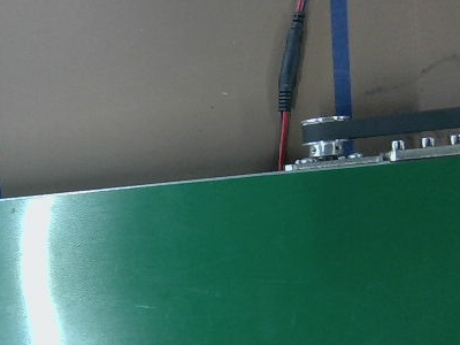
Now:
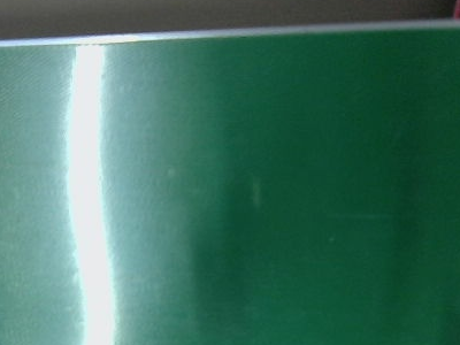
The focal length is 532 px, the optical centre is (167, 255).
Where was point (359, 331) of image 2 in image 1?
[239, 330]
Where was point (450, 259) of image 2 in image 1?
[278, 281]
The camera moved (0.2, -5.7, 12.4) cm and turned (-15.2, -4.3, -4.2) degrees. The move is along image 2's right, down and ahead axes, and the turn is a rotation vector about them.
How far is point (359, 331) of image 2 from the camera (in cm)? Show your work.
Match in image 1: (239, 330)
Lens distortion: small
Without the rotation = (239, 330) rotated by (15.2, 4.3, 4.2) degrees = (279, 195)
Disparity in y = 195 − 331 = -136 px
Pixels from centre = 195 − 255 = -60 px
Depth = (focal length × move down − pixels from centre × move ahead) / disparity = (532 × (-5.7) − (-60) × 12.4) / (-136) = (-3032.4 − (-744)) / (-136) = -2288.4 / (-136) = 16.8 cm
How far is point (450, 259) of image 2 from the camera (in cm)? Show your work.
Match in image 1: (278, 281)
Lens distortion: small
Without the rotation = (278, 281) rotated by (15.2, 4.3, 4.2) degrees = (326, 147)
Disparity in x = 326 − 450 = -124 px
Pixels from centre = 326 − 167 = 159 px
Depth = (focal length × move right − pixels from centre × move ahead) / disparity = (532 × 0.2 − 159 × 12.4) / (-124) = (106.4 − 1971.6) / (-124) = -1865.2 / (-124) = 15.0 cm
